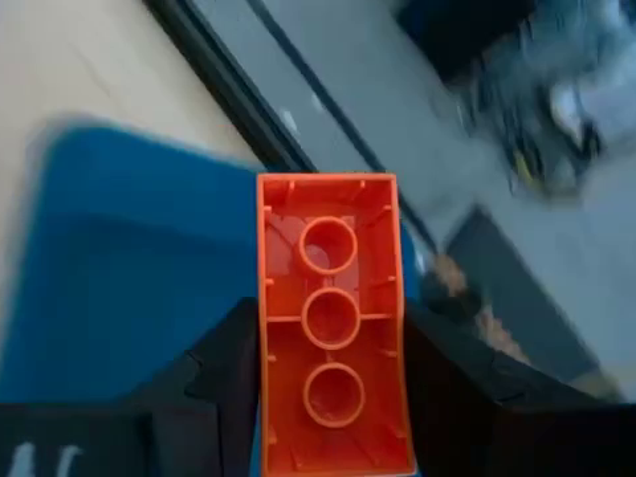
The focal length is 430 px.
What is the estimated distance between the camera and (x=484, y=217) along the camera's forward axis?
1988 mm

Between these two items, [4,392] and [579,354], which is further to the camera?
[579,354]

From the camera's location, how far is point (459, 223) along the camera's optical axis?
186.7 cm

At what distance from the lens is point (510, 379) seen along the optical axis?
2.61 inches

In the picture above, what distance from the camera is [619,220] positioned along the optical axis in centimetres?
280.7

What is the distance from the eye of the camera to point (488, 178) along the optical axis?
6.975 feet

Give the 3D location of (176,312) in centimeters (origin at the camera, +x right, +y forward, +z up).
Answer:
(-7.3, 21.6, -3.8)

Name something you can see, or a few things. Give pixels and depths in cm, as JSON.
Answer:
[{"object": "orange block", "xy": [329, 319], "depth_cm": 9.8}]

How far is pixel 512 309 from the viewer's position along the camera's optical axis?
185.5cm

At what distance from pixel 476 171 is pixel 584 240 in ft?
2.837

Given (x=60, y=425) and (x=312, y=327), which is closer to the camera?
(x=60, y=425)

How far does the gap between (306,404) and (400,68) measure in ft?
7.049

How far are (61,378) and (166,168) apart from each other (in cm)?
10.3

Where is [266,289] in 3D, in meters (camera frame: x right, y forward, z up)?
(-0.012, 0.099, -0.012)

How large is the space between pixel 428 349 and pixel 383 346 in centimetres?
1.8

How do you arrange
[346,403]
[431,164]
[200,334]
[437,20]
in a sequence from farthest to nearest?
[437,20] → [431,164] → [200,334] → [346,403]

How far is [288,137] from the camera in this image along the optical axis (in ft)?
0.909

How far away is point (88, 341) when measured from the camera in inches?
7.37
